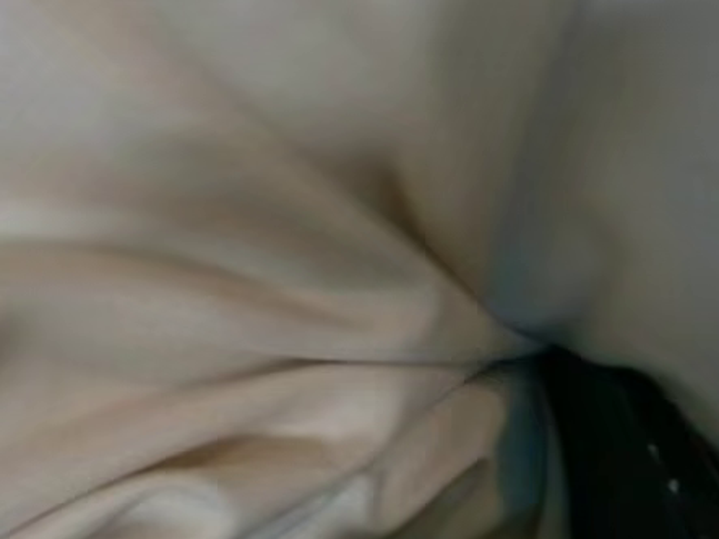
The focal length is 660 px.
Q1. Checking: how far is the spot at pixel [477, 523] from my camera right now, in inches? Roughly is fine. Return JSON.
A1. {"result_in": 3}

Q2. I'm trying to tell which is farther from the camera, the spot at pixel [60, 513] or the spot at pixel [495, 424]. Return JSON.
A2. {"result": "spot at pixel [495, 424]"}

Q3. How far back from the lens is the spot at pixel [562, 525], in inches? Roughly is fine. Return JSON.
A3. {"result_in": 3}

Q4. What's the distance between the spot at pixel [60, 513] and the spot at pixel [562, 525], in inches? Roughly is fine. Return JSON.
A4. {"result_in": 2}

